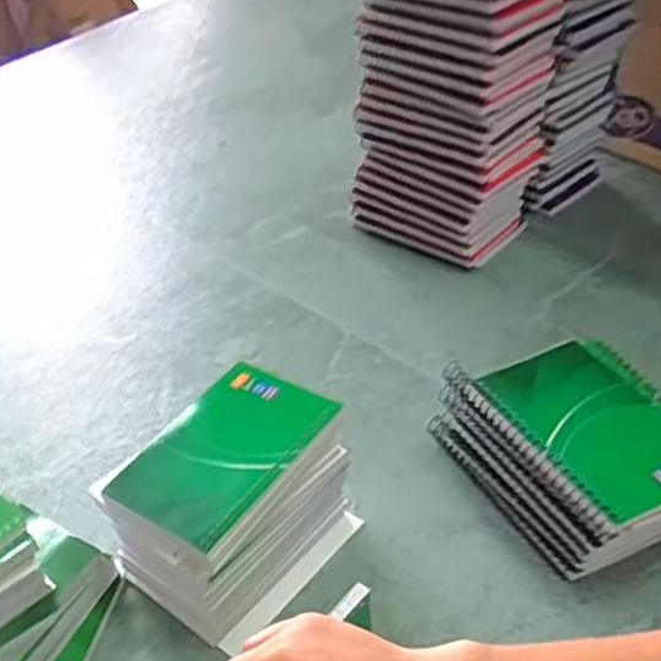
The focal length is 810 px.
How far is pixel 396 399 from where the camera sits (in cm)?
62.7

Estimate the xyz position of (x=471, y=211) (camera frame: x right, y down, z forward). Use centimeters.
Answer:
(11.5, -9.6, 73.5)

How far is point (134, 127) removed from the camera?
105.0 cm

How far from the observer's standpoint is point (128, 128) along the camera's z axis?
3.458 ft

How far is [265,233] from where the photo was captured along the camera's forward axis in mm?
821

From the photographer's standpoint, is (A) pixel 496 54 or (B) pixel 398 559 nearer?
(B) pixel 398 559

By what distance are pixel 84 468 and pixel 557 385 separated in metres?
0.335

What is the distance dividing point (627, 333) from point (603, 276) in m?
0.073

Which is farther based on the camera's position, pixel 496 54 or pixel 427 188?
pixel 427 188

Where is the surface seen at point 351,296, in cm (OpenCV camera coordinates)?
(1.6, -2.6, 73.4)

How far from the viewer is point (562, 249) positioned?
0.784 metres

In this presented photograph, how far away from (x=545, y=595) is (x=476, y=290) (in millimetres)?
299

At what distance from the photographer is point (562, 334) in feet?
2.264

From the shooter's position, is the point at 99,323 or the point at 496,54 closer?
the point at 496,54

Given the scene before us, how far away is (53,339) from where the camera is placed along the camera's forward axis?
70.3 centimetres

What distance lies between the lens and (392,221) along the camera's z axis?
78.8 centimetres

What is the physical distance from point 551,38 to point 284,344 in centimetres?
31.4

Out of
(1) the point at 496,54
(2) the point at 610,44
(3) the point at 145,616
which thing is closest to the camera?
(3) the point at 145,616

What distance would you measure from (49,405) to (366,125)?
37.0 centimetres

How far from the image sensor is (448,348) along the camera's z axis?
676mm

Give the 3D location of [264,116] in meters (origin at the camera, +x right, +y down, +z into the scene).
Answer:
(-0.086, -0.253, 1.026)

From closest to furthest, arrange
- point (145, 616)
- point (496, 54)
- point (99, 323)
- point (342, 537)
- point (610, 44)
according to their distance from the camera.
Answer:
1. point (145, 616)
2. point (342, 537)
3. point (496, 54)
4. point (99, 323)
5. point (610, 44)

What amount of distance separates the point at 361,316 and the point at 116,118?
552mm
